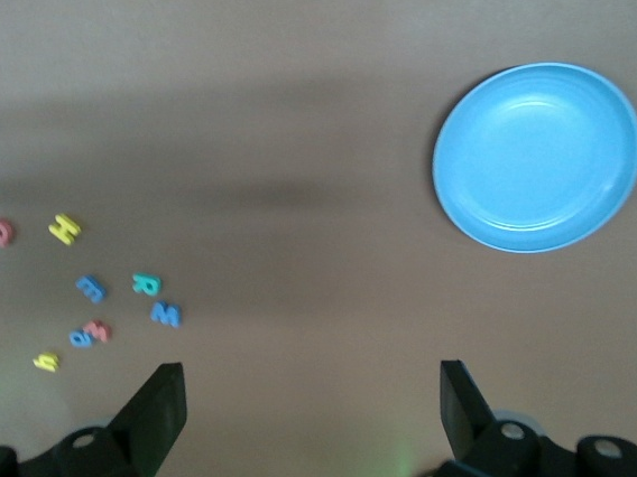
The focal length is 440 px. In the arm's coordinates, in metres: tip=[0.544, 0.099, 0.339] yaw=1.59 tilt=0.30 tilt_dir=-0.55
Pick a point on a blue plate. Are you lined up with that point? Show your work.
Blue plate: pixel (537, 162)
Going straight down, the gripper lands at: (379, 155)
Gap right in the picture: about 0.166 m
Gap up in the picture: about -0.003 m
Picture right, in the arm's axes = (cos(yaw), sin(yaw)) = (cos(1.59), sin(1.59)) = (-0.019, 1.000)
Picture up, in the arm's axes = (-sin(yaw), cos(yaw)) = (-1.000, -0.019)
Move = gap right * picture right + gap up * picture up = 0.166 * (-0.019, 1.000) + (-0.003) * (-1.000, -0.019) = (0.000, 0.166) m
Goal = tip + move = (0.544, 0.099) + (0.000, 0.166) = (0.544, 0.265) m
Distance to move = sqrt(0.000^2 + 0.166^2) = 0.166 m
Lined up (within 0.02 m)? 0.166 >= 0.02, so no
